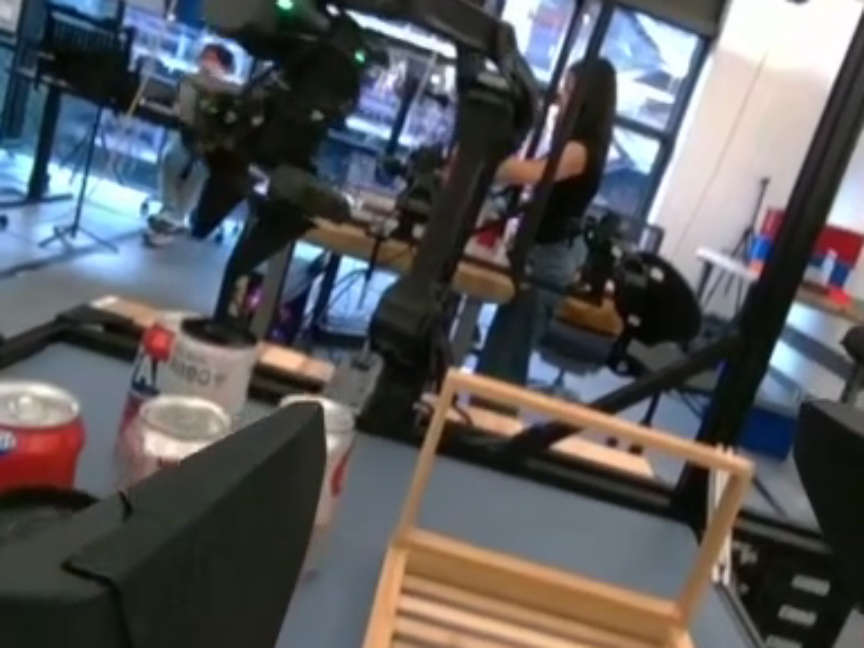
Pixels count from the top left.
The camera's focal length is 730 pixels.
<question>Suppose the robot spins its wrist half a turn around the camera's viewing axis. Would the red can at (19, 433) then appear left or right of the silver cola can at (178, 424)?</question>
<answer>right</answer>
<question>If the camera were pointing due south, would the silver cola can at (178, 424) be east or west of the red can at (19, 433)?</question>
<answer>west</answer>
